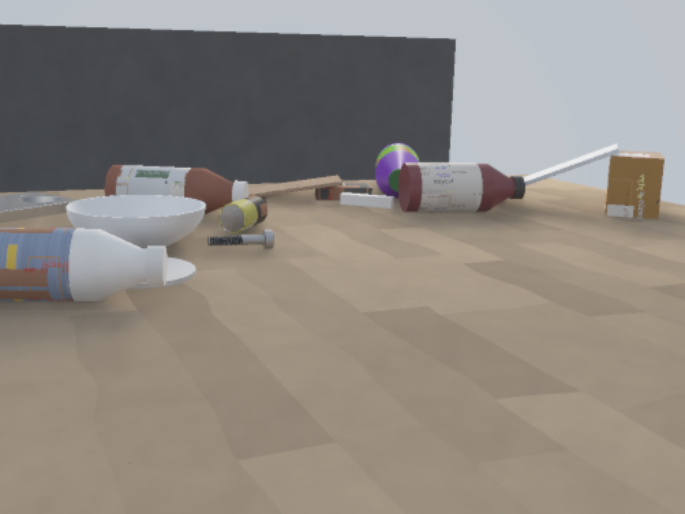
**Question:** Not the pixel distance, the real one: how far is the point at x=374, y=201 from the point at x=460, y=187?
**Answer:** 11.7 centimetres

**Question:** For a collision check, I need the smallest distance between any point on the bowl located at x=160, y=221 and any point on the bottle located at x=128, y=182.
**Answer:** 8.2 centimetres

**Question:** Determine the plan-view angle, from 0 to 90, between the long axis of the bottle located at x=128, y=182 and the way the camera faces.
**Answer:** 83 degrees

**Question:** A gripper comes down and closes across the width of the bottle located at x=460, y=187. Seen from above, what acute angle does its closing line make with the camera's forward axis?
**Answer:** 10 degrees

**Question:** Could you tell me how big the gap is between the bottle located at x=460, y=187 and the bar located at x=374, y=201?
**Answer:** 0.7 centimetres

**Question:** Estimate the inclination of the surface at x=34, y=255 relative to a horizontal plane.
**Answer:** 62 degrees

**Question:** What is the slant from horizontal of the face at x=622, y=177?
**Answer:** 90 degrees

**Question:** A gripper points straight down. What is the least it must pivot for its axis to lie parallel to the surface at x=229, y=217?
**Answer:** 0 degrees

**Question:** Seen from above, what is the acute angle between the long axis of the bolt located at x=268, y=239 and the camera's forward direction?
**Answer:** 72 degrees

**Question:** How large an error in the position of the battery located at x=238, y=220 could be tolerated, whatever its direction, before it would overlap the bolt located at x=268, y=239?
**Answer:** 6.3 centimetres

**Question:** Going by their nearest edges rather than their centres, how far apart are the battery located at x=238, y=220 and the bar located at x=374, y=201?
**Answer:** 18.3 centimetres

